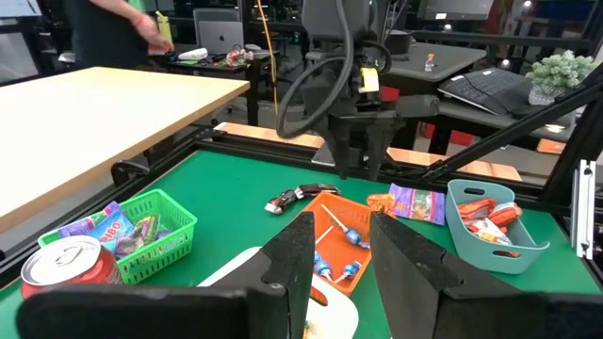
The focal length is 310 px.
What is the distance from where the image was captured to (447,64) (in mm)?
966

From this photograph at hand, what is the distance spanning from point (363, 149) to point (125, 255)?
429mm

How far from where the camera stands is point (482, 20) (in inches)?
40.83

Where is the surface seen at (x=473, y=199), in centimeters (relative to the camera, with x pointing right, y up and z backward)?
(28.4, -4.5, -50.8)

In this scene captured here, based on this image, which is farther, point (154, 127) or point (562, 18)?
point (562, 18)

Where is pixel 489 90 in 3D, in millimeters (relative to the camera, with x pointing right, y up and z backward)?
(523, 231, -855)

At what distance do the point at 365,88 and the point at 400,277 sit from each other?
0.881ft

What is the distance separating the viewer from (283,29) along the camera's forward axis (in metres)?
3.400

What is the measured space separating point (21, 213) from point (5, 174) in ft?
0.458

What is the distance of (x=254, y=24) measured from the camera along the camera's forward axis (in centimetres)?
242.3

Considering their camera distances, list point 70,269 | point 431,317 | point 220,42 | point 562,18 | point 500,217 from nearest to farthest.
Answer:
point 431,317, point 70,269, point 500,217, point 220,42, point 562,18

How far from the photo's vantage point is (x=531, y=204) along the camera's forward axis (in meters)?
0.544

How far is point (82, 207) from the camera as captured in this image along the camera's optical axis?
0.481 meters

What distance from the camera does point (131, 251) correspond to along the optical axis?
37.1 cm

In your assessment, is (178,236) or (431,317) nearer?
(431,317)

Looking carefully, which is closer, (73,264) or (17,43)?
(73,264)

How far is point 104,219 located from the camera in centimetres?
39.4

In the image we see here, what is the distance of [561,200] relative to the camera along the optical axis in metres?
0.521

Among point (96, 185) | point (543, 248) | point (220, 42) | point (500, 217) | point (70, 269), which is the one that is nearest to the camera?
point (70, 269)

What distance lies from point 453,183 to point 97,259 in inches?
19.46

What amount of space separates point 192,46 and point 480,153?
2342 mm

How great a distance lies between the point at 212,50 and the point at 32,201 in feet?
6.497

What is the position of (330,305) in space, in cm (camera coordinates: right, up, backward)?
(2.5, -12.8, -29.3)
